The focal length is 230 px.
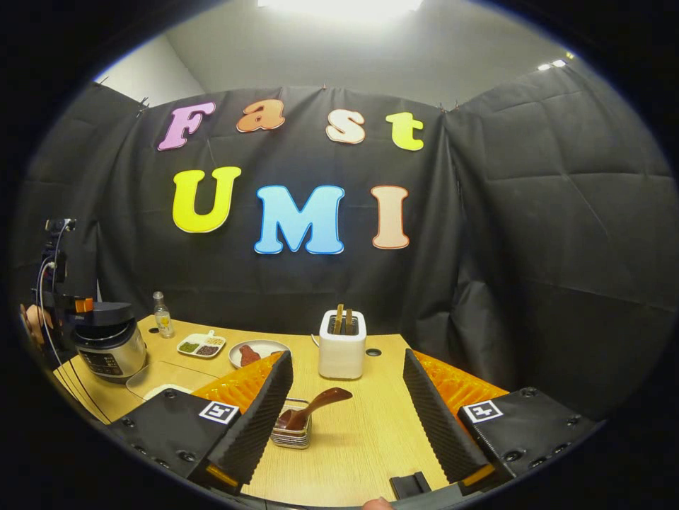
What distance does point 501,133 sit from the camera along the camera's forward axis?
614 millimetres

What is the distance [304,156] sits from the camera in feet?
3.046

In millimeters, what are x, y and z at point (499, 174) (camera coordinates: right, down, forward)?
(639, -373, 677)

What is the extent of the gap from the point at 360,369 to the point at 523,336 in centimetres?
60.6

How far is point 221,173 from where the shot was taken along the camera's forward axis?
850mm

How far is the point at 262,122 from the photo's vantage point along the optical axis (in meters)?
0.887

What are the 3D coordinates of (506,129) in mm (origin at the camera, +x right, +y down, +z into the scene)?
(673, -591, 573)

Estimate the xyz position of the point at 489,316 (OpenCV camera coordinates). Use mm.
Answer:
(626, 292, 758)

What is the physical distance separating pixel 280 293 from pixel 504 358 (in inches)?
39.26

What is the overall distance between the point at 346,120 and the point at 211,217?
843 millimetres

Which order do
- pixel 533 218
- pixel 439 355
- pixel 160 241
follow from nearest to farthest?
1. pixel 533 218
2. pixel 160 241
3. pixel 439 355

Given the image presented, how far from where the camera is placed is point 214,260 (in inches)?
34.56

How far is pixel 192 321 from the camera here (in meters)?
0.873

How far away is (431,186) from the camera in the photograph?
101.8cm

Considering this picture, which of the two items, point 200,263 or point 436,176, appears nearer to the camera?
point 200,263

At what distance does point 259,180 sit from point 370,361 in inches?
36.27

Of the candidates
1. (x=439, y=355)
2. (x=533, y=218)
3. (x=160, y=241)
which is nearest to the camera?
(x=533, y=218)

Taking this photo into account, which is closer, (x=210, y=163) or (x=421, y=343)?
(x=210, y=163)

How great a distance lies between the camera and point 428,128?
102.4cm

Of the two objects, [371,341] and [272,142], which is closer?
[371,341]

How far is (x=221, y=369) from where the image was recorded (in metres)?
0.532

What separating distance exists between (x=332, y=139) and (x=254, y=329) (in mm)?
1070

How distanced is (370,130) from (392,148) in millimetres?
155
